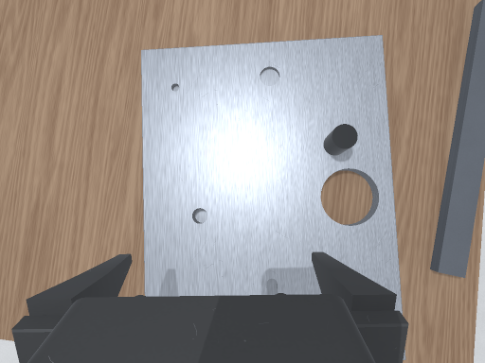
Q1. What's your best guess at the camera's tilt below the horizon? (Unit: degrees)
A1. 85 degrees

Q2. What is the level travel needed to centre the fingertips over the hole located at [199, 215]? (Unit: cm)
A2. 3 centimeters

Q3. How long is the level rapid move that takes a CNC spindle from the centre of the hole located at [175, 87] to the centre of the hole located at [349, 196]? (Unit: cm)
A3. 13 centimeters

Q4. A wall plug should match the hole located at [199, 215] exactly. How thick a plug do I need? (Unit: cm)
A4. 1 centimeter

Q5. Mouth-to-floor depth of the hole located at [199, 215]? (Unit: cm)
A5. 1 centimeter

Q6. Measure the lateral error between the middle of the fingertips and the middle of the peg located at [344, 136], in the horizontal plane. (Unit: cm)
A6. 9 centimeters

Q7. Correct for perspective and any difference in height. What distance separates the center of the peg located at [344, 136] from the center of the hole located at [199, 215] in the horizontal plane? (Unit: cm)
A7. 10 centimeters

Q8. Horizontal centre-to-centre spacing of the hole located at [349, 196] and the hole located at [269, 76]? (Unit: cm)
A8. 9 centimeters

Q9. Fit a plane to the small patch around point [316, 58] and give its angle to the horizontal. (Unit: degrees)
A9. 0 degrees

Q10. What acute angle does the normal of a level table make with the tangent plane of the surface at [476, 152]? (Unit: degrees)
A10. 90 degrees

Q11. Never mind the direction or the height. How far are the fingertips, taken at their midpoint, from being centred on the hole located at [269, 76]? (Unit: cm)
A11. 11 centimeters

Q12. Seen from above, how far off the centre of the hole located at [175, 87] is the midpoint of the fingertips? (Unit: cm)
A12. 10 centimeters

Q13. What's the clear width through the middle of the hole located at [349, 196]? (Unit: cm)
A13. 4 centimeters

